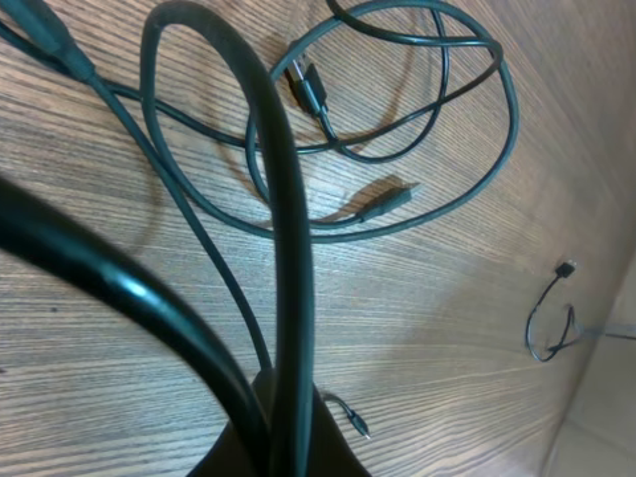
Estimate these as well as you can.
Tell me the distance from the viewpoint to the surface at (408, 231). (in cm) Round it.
It's about 29 centimeters away.

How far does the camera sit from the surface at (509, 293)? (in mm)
452 millimeters from the camera.

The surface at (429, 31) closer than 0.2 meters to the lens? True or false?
false

